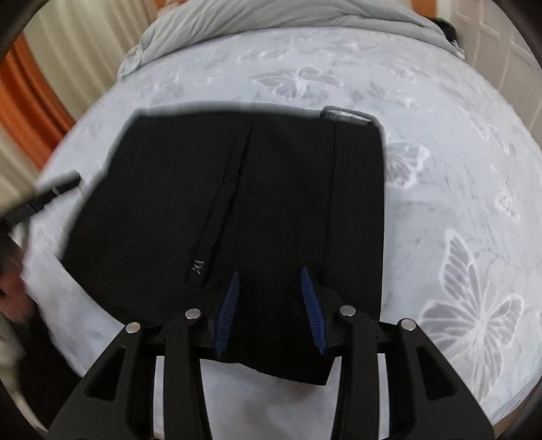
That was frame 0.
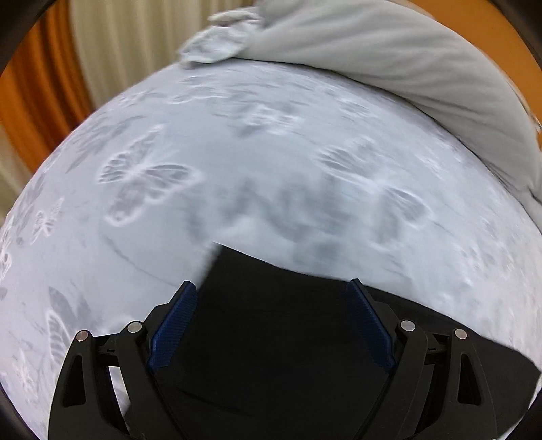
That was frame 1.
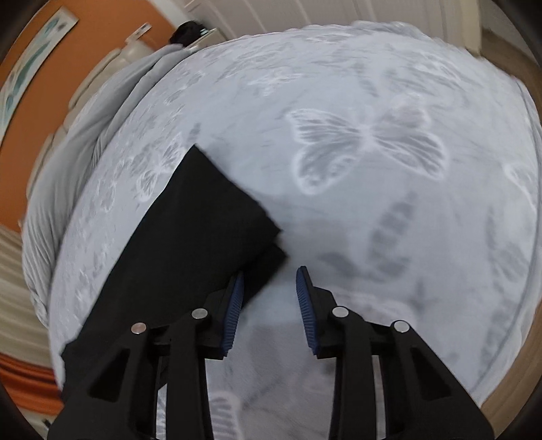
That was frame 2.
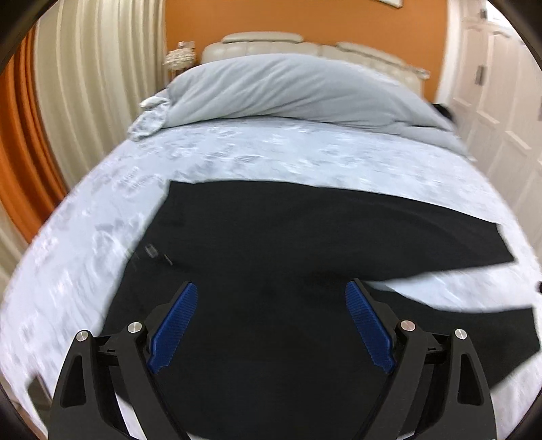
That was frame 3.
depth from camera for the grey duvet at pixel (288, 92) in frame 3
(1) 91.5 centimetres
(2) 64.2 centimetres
2
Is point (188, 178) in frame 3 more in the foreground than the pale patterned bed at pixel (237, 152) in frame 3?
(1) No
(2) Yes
2
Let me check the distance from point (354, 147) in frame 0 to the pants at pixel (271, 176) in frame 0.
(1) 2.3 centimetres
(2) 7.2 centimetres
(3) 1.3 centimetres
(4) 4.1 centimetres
2
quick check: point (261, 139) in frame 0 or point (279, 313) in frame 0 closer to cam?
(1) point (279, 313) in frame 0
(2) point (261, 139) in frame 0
1
